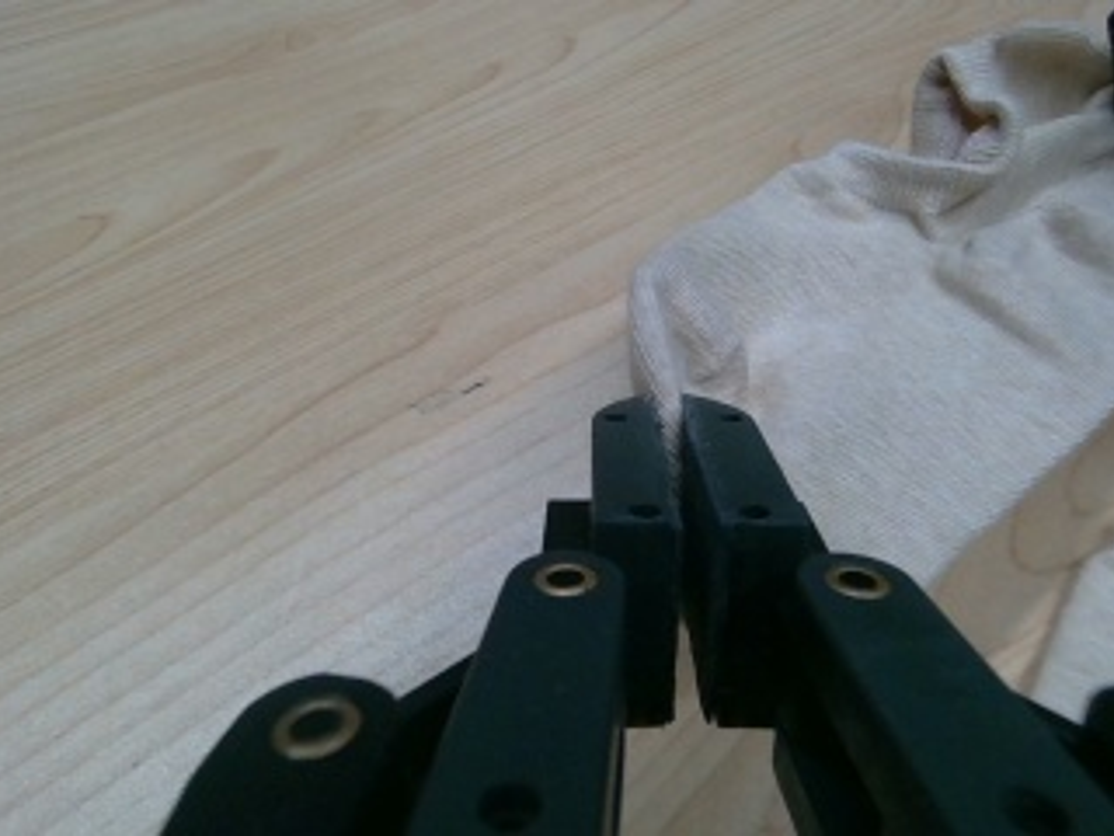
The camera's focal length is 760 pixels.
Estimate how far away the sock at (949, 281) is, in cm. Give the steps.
Physical size ≈ 7.8 cm
Endpoints: (832, 155), (1088, 431)
Apparent size = √((1088 - 832)² + (431 - 155)²) = 376 px
Distance from the camera = focal length × physical size / apparent size = 760 × 7.8 / 376 = 15.8 cm
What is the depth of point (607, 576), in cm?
7.2
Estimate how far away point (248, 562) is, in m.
0.150
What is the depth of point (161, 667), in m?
0.137
